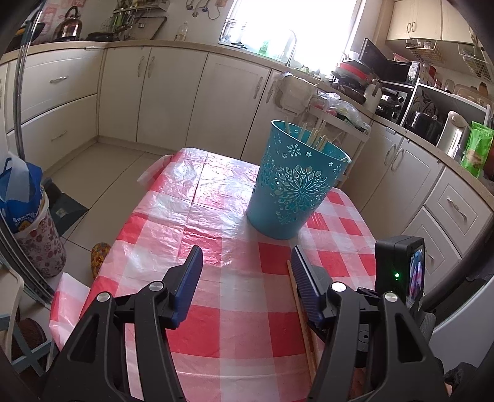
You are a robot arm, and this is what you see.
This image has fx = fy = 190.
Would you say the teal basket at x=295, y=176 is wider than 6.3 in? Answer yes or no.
No
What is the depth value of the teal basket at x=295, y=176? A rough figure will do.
About 9 in
